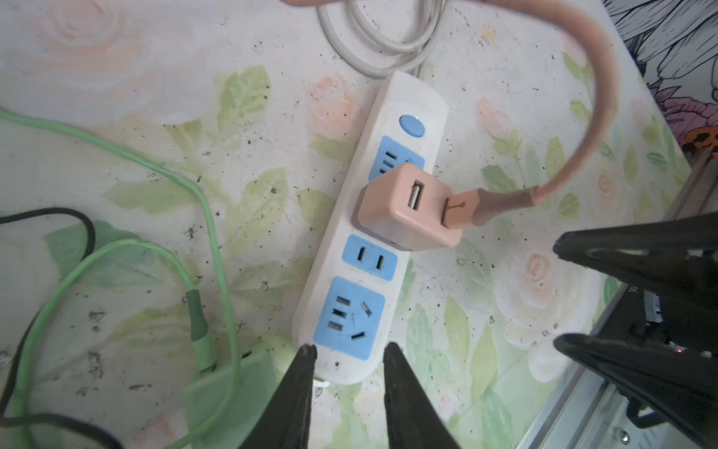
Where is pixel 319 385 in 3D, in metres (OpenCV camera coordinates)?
(-0.019, 0.098, 0.155)

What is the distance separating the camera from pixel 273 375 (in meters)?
0.13

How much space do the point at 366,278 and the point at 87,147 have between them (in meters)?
0.17

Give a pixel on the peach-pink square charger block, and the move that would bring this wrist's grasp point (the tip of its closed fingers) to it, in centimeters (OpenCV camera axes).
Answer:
[392, 210], offset (1.8, -5.3, 1.3)

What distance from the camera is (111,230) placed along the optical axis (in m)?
0.13

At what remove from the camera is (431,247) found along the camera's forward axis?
0.402 ft

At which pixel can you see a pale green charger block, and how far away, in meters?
(252, 373), 0.124 meters

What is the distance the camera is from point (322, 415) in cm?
15.3

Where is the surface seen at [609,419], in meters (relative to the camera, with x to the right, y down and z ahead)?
(0.234, 0.172, 0.228)

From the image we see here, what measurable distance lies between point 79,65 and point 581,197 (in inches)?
16.66

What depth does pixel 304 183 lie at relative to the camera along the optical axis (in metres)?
0.17

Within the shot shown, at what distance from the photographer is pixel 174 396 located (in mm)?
132

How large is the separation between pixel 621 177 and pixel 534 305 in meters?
0.21

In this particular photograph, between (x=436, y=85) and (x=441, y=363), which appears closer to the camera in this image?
(x=441, y=363)

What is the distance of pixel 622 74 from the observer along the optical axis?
339 millimetres

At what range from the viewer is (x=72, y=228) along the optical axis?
0.424 ft

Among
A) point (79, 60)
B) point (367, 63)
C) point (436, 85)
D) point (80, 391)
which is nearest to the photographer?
point (80, 391)

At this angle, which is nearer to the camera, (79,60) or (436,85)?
(79,60)

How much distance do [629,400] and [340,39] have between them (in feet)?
1.31
